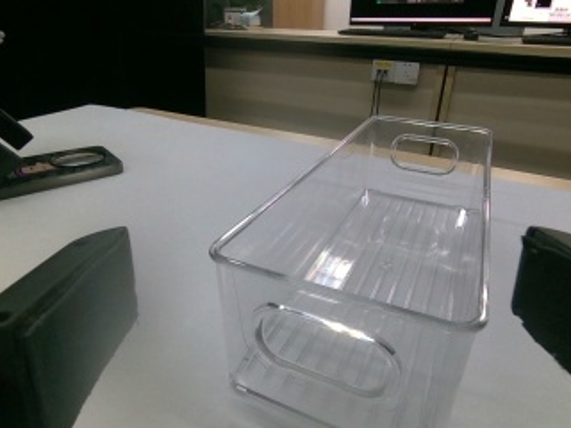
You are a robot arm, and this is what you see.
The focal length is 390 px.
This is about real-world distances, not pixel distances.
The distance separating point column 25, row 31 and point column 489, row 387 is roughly 57.2 in.
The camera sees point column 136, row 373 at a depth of 7.3 in.
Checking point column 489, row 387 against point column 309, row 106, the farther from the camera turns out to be point column 309, row 106.
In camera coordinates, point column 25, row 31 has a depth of 45.5 in.
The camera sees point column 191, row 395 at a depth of 6.9 in.
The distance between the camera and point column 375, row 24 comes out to 67.3 in.
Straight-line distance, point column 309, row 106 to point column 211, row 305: 59.7 in.
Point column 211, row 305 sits 9.0 in from the camera.
